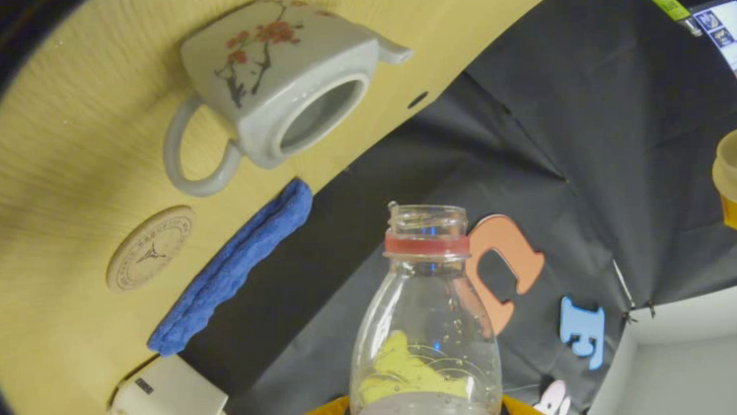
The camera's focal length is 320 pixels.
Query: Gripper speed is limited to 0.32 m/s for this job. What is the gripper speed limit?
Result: The gripper speed limit is 0.32 m/s.
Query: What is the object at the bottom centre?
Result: A clear bottle without a cap
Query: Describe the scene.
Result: A light wooden surface meets a dark, creased covering, with various household items spread across both. A white piece with a floral design and a rolled blue cloth-like item are on the left, and colourful flat letter shapes lie on the dark area.
Query: How far away does the white flowered teapot near (x=281, y=89) sit from the point where this was shot in centimeters?
Result: 9.5
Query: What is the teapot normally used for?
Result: It is used for brewing and pouring tea.
Query: Depth reading at pixel (x=625, y=61) in centimeters?
Result: 64.1
